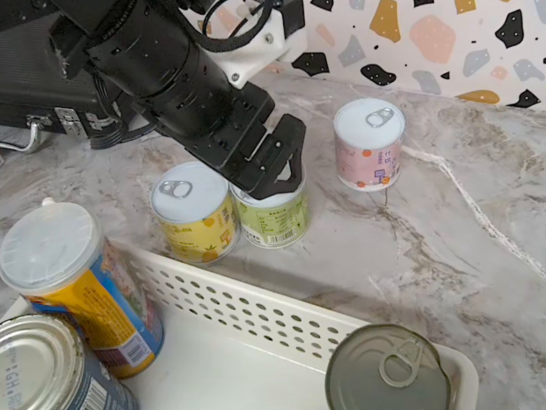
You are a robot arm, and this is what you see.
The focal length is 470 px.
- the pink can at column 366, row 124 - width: 0.067 m
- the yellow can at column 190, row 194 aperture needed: 0.070 m
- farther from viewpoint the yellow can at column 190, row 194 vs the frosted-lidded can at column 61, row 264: The yellow can
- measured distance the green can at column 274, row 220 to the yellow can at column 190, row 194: 0.083 m
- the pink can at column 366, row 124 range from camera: 0.496 m
